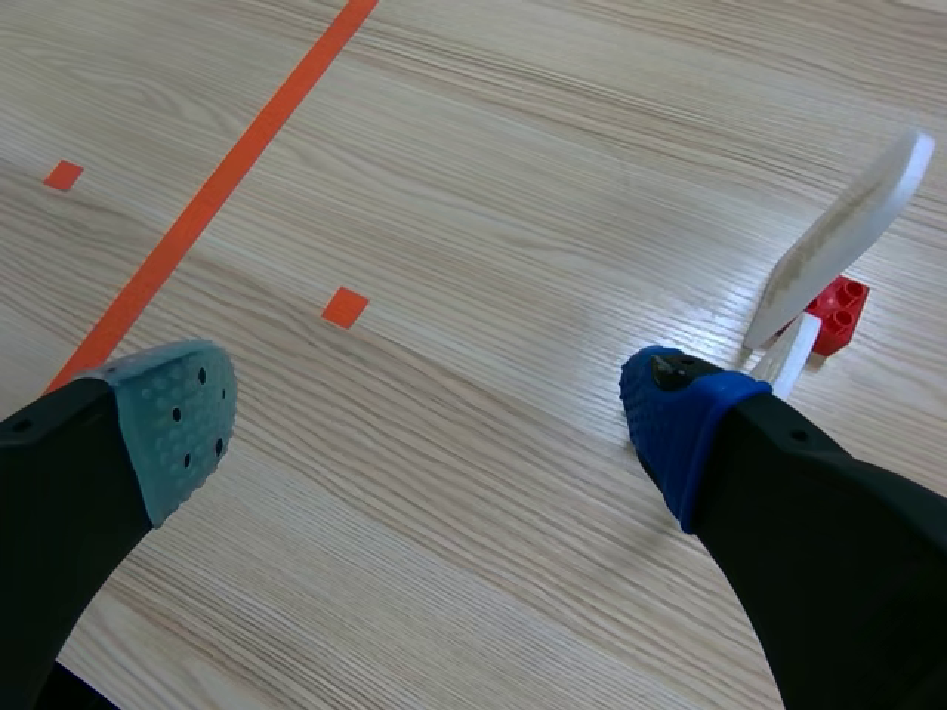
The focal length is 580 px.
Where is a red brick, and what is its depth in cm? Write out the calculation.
Pixel: (836, 311)
Opposite edges: (817, 355), (847, 278)
Apparent size = √((847 - 817)² + (355 - 278)²) = 83 px
True size ≈ 3.9 cm
Depth = focal length · true size / apparent size = 580 · 3.9 / 83 = 27.3 cm
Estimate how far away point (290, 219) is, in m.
0.342
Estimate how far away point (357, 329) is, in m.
0.313
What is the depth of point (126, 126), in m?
0.379
